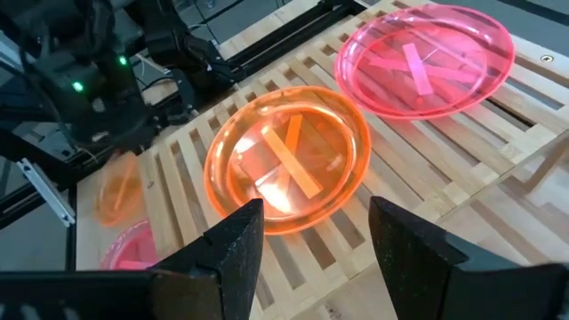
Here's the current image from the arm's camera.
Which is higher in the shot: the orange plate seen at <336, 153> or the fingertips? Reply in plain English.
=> In the shot, the orange plate seen at <336, 153> appears higher than the fingertips.
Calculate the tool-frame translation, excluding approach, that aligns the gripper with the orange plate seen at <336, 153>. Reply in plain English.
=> To center the orange plate seen at <336, 153> on the tool axis, the gripper moves 3.1 cm right and 3.1 cm down.
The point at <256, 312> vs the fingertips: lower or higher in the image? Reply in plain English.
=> The point at <256, 312> is lower in the image.
